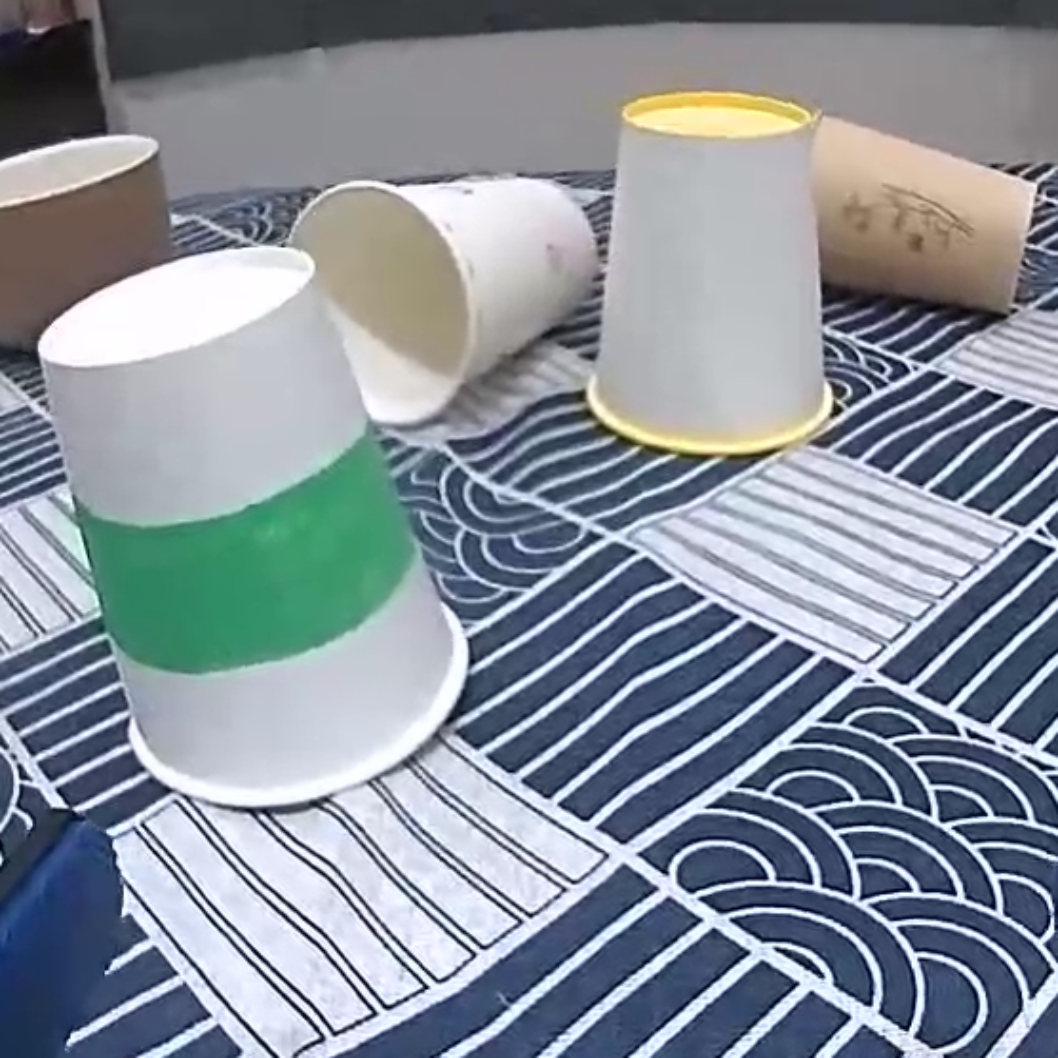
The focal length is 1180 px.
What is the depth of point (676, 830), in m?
0.21
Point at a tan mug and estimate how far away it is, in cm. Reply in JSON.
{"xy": [52, 225], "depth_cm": 40.1}
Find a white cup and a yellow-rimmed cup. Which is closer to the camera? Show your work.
White cup: pixel (284, 638), depth ~ 20.6 cm
Yellow-rimmed cup: pixel (718, 347), depth ~ 32.5 cm
Compare the depths: 20.6 < 32.5
Answer: white cup
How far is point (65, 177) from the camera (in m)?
0.46
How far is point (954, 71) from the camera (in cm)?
104.2
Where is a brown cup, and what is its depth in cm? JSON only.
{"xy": [908, 217], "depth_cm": 39.6}
